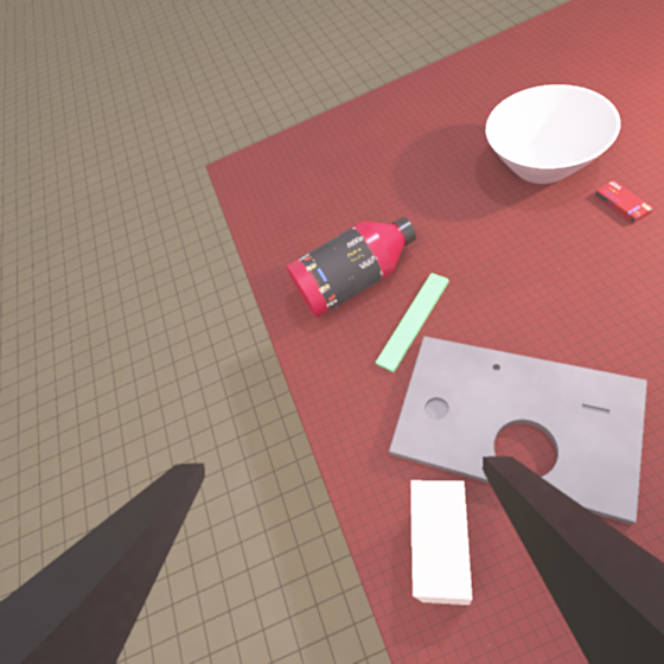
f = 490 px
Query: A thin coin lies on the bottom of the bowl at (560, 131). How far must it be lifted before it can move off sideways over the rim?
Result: 5.4 centimeters
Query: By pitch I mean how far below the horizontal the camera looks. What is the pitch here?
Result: 57°
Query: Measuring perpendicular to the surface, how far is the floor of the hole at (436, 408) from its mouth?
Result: 0.6 centimeters
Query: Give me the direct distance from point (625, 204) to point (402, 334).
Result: 28.4 centimeters
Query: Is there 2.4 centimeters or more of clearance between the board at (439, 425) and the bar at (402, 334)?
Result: No
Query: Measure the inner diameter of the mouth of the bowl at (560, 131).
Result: 13.5 centimeters
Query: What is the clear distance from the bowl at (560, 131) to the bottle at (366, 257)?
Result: 12.9 centimeters
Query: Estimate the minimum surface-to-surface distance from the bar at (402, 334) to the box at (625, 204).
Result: 19.8 centimeters
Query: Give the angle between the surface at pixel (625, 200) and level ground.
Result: 1°
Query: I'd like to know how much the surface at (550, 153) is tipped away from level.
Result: 0°
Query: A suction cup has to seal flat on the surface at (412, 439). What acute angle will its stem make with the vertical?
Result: 0°
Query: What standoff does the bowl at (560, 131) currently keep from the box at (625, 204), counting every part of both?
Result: 3.1 centimeters
